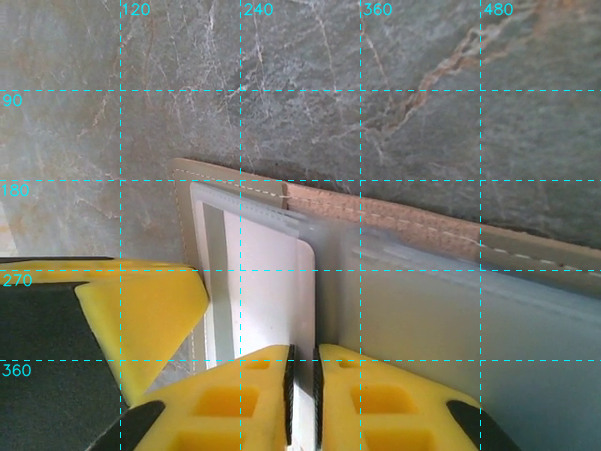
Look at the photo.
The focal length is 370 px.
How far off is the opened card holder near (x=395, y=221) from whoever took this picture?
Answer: around 7.3 centimeters
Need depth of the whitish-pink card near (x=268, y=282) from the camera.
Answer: around 10.0 centimeters
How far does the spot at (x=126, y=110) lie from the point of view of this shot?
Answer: around 14.1 centimeters
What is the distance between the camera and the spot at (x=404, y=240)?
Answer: around 7.2 centimeters
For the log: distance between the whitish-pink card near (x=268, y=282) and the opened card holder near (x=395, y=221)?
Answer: around 4.3 centimeters
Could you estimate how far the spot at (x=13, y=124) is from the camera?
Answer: around 27.5 centimeters
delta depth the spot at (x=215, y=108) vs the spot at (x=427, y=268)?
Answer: around 3.4 centimeters
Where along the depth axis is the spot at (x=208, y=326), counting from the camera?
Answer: around 13.6 centimeters
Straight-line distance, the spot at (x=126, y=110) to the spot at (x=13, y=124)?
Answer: around 20.4 centimeters
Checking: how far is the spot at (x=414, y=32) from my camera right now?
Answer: around 6.1 centimeters
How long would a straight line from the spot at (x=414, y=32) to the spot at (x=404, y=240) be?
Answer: around 3.7 centimeters
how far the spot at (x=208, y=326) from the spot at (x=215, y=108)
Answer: around 7.8 centimeters
